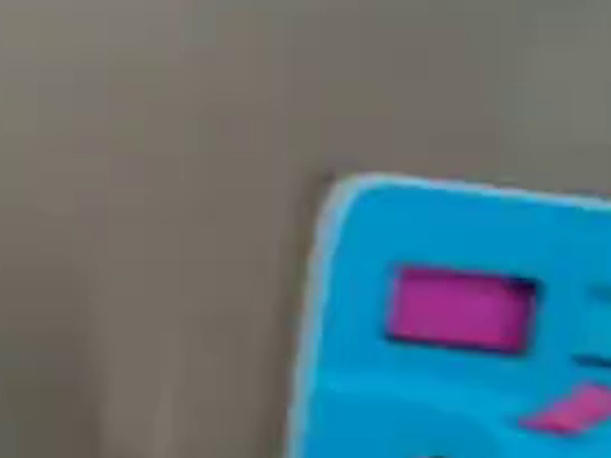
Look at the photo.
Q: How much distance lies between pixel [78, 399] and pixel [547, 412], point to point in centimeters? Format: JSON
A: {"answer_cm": 8.5}
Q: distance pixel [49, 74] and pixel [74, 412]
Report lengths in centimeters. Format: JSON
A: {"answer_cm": 6.2}
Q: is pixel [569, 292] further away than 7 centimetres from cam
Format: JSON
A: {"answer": true}
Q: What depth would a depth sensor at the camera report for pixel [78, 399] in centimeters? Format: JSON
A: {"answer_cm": 15.7}
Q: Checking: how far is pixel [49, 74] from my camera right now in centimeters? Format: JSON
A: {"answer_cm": 14.4}
